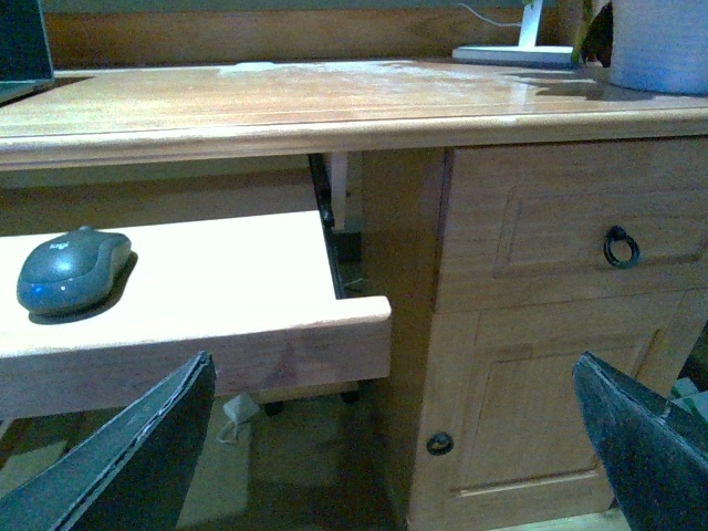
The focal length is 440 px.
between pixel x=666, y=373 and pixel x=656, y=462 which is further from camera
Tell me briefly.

Pixel x=666, y=373, by depth.

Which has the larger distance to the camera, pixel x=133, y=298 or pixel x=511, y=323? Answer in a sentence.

It would be pixel x=511, y=323.

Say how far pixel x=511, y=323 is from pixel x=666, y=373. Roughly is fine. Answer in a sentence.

It comes to 294 mm.

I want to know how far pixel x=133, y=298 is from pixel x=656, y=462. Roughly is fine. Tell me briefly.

Straight line: 282 mm.

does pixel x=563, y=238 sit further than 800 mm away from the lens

No

